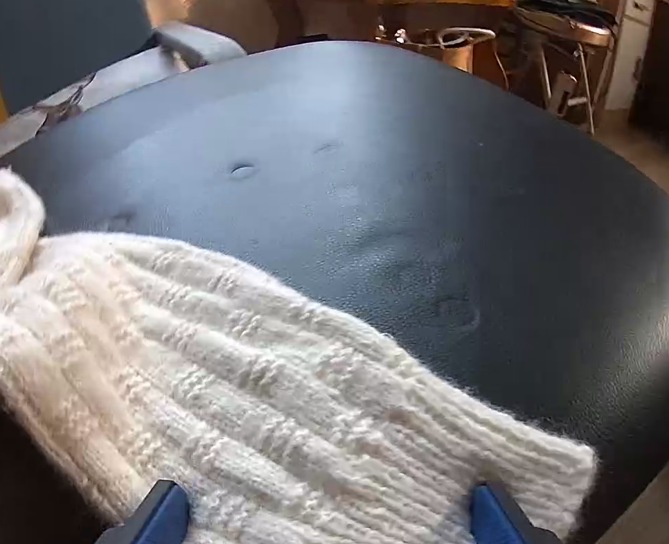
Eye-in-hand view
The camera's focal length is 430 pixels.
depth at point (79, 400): 0.11 meters
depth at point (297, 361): 0.13 meters
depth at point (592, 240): 0.19 meters
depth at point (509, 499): 0.09 meters
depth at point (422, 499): 0.10 meters
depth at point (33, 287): 0.14 meters
